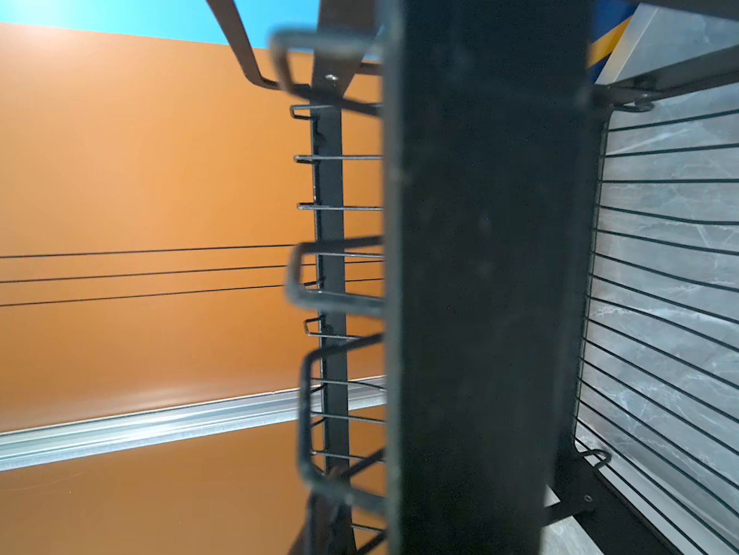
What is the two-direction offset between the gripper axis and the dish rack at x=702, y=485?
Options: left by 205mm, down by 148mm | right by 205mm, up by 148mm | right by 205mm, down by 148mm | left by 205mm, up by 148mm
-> right by 205mm, down by 148mm
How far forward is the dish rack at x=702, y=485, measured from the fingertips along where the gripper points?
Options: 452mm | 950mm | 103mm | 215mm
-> 103mm
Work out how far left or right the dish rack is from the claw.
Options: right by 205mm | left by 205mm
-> right by 205mm
